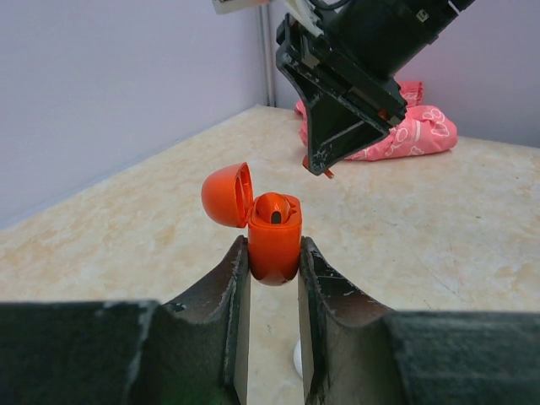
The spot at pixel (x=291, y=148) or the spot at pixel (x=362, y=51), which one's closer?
spot at pixel (x=362, y=51)
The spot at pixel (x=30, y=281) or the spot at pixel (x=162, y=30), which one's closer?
spot at pixel (x=30, y=281)
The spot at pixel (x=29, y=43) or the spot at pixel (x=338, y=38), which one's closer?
spot at pixel (x=338, y=38)
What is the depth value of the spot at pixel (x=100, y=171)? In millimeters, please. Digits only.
647
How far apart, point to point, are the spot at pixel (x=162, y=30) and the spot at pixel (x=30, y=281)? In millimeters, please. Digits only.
519
